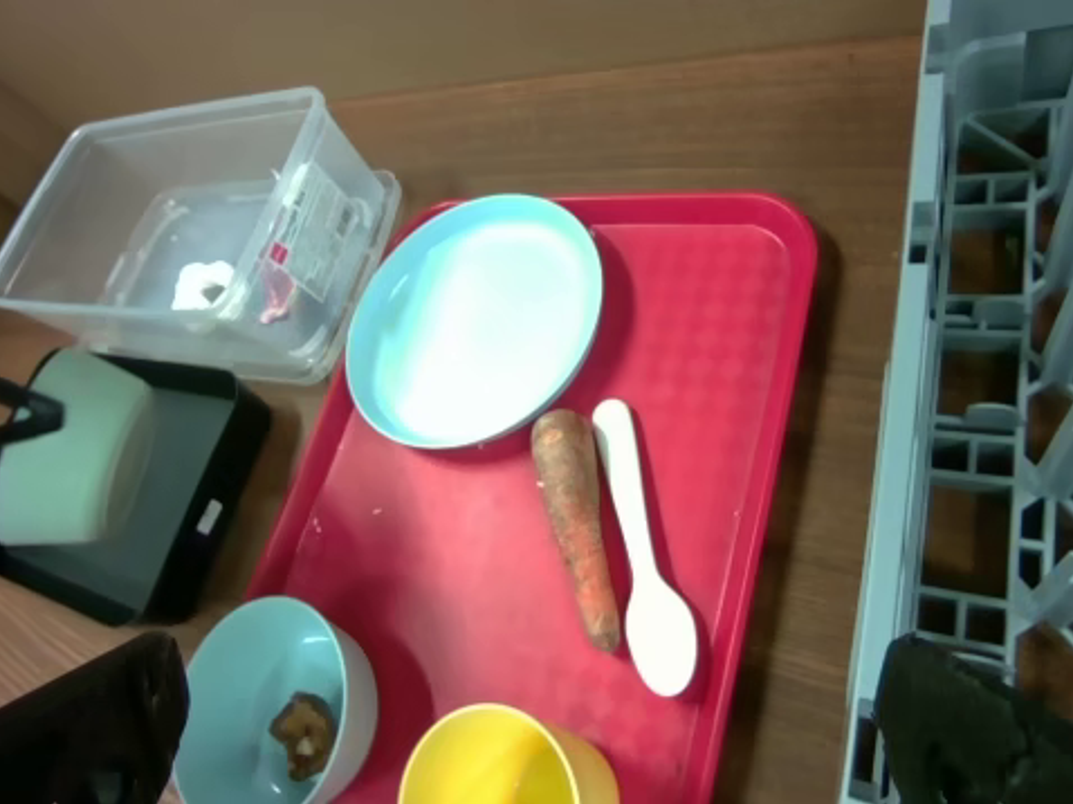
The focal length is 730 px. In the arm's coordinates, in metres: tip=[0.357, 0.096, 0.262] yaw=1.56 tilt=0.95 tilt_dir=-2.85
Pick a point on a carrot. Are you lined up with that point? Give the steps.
Carrot: pixel (566, 459)
Spot straight below the gripper: (771, 738)
Offset right in the image ≈ -0.083 m
Offset up in the image ≈ 0.133 m
Image right, in the arm's axes = (cos(yaw), sin(yaw)) = (cos(1.56), sin(1.56)) = (0.011, 1.000)
Image up, in the arm's axes = (-sin(yaw), cos(yaw)) = (-1.000, 0.011)
Move = offset right * image right + offset up * image up = -0.083 * (0.011, 1.000) + 0.133 * (-1.000, 0.011) = (-0.134, -0.082) m
New position = tip + move = (0.357, 0.096) + (-0.134, -0.082) = (0.223, 0.014) m
Length of the move = sqrt((-0.134)^2 + (-0.082)^2) = 0.157 m
Lined up (within 0.02 m)? 0.157 >= 0.02, so no
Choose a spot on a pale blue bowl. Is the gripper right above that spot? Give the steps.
Pale blue bowl: pixel (277, 652)
Spot straight below the gripper: (771, 738)
Offset right in the image ≈ -0.272 m
Offset up in the image ≈ 0.046 m
Image right, in the arm's axes = (cos(yaw), sin(yaw)) = (cos(1.56), sin(1.56)) = (0.011, 1.000)
Image up, in the arm's axes = (-sin(yaw), cos(yaw)) = (-1.000, 0.011)
Move = offset right * image right + offset up * image up = -0.272 * (0.011, 1.000) + 0.046 * (-1.000, 0.011) = (-0.049, -0.271) m
New position = tip + move = (0.357, 0.096) + (-0.049, -0.271) = (0.308, -0.175) m
Length of the move = sqrt((-0.049)^2 + (-0.271)^2) = 0.275 m
Lined up (within 0.02 m)? 0.275 >= 0.02, so no
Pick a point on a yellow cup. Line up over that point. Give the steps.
Yellow cup: pixel (497, 760)
Spot straight below the gripper: (771, 738)
Offset right in the image ≈ -0.111 m
Offset up in the image ≈ -0.010 m
Image right, in the arm's axes = (cos(yaw), sin(yaw)) = (cos(1.56), sin(1.56)) = (0.011, 1.000)
Image up, in the arm's axes = (-sin(yaw), cos(yaw)) = (-1.000, 0.011)
Move = offset right * image right + offset up * image up = -0.111 * (0.011, 1.000) + (-0.010) * (-1.000, 0.011) = (0.009, -0.111) m
New position = tip + move = (0.357, 0.096) + (0.009, -0.111) = (0.366, -0.015) m
Length of the move = sqrt(0.009^2 + (-0.111)^2) = 0.111 m
Lined up before moving (within 0.02 m)? 0.111 >= 0.02, so no
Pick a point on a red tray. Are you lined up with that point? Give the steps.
Red tray: pixel (411, 546)
Spot straight below the gripper: (771, 738)
Offset right in the image ≈ -0.194 m
Offset up in the image ≈ 0.105 m
Image right, in the arm's axes = (cos(yaw), sin(yaw)) = (cos(1.56), sin(1.56)) = (0.011, 1.000)
Image up, in the arm's axes = (-sin(yaw), cos(yaw)) = (-1.000, 0.011)
Move = offset right * image right + offset up * image up = -0.194 * (0.011, 1.000) + 0.105 * (-1.000, 0.011) = (-0.107, -0.193) m
New position = tip + move = (0.357, 0.096) + (-0.107, -0.193) = (0.250, -0.097) m
Length of the move = sqrt((-0.107)^2 + (-0.193)^2) = 0.221 m
Lined up (within 0.02 m)? 0.221 >= 0.02, so no
